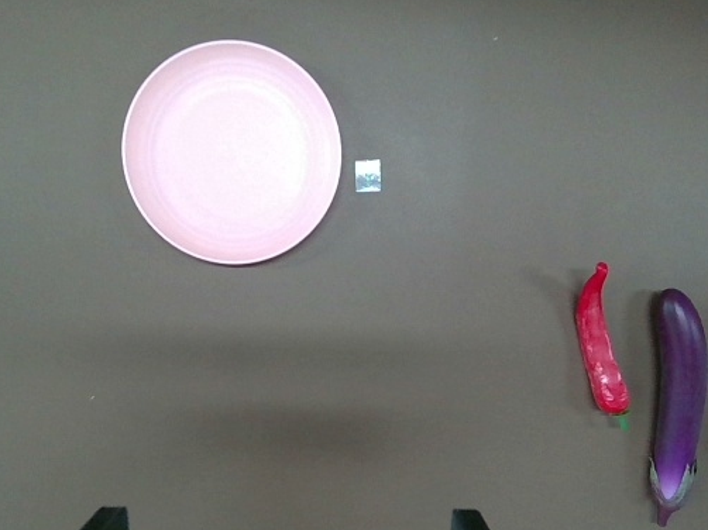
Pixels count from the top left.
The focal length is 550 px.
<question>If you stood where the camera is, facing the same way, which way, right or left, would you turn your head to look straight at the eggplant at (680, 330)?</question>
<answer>right</answer>
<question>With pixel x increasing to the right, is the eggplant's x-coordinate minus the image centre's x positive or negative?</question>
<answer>positive</answer>
